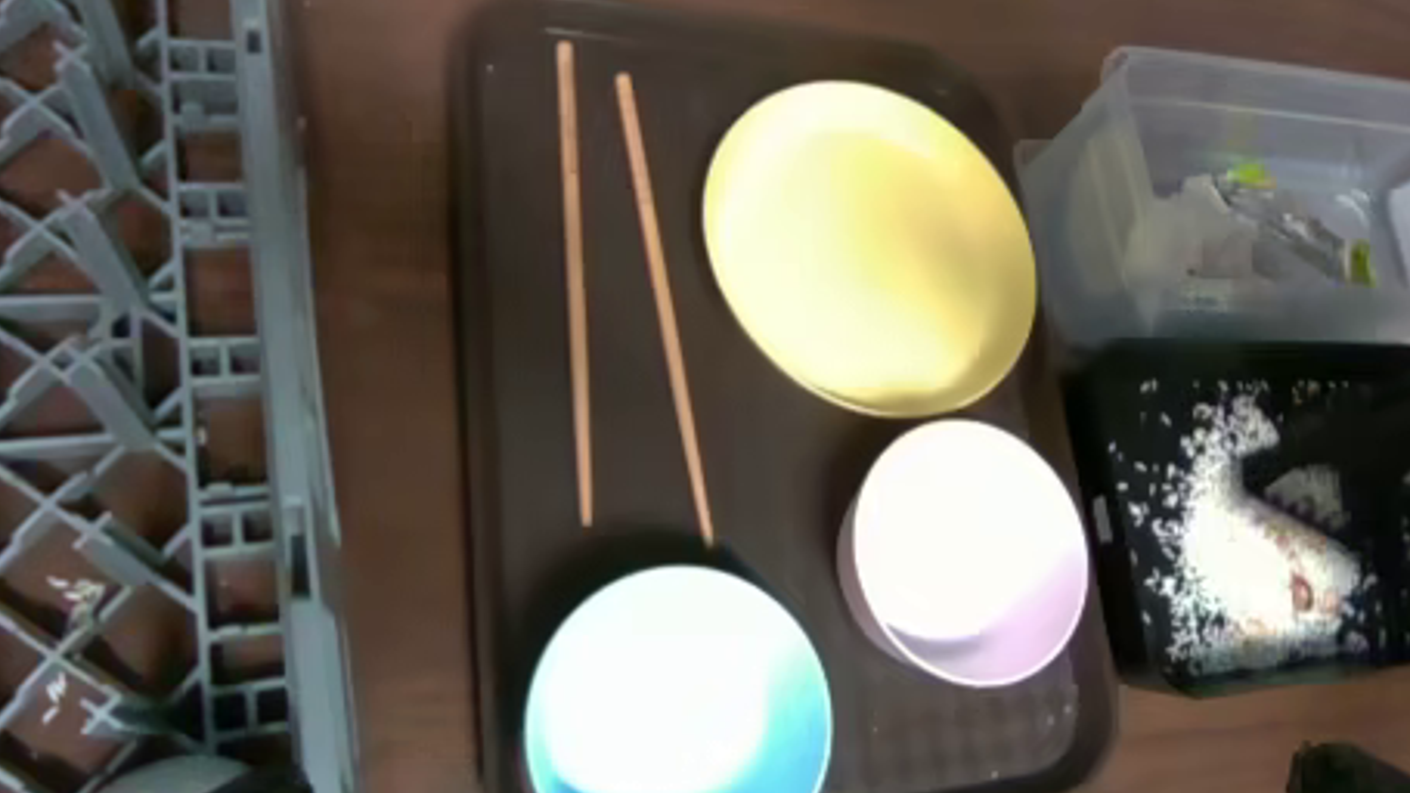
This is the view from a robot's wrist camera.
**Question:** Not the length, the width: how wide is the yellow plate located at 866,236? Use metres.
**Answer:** 0.185 metres.

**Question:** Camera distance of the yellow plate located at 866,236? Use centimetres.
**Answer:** 52.6 centimetres.

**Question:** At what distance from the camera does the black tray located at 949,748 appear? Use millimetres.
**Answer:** 470 millimetres.

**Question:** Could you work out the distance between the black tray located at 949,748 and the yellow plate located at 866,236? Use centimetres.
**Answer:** 25.9 centimetres.

